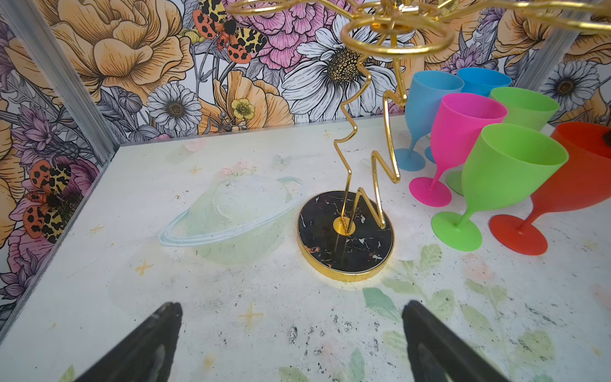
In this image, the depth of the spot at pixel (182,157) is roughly 53.0 cm.
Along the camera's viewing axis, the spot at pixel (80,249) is 36.2 cm out.
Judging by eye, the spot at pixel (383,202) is 44.7 cm from the camera.
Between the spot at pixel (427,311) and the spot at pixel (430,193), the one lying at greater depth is the spot at pixel (430,193).
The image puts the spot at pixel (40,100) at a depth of 41.4 cm.
